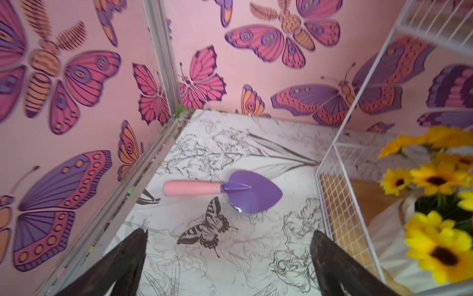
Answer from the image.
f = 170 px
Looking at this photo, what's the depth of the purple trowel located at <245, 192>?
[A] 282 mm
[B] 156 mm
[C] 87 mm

A

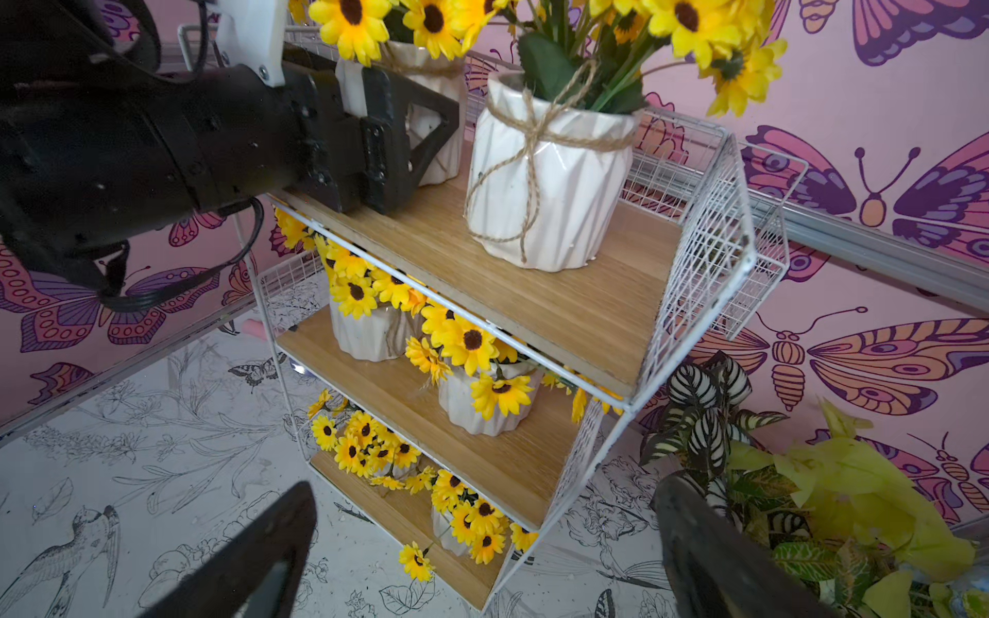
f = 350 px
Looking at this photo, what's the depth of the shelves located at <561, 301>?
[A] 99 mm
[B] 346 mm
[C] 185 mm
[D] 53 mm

C

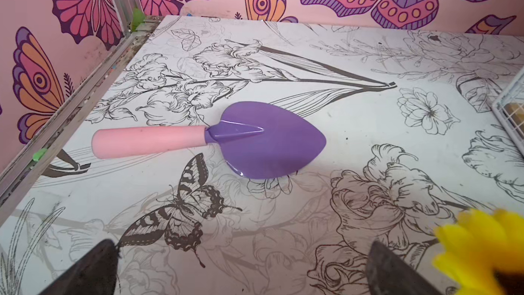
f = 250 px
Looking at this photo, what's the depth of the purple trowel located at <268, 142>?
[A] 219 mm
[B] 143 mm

A

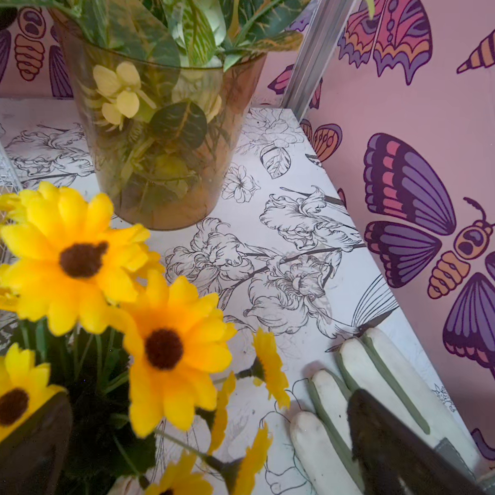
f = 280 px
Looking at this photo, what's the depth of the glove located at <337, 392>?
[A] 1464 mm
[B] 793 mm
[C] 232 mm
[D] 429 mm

C

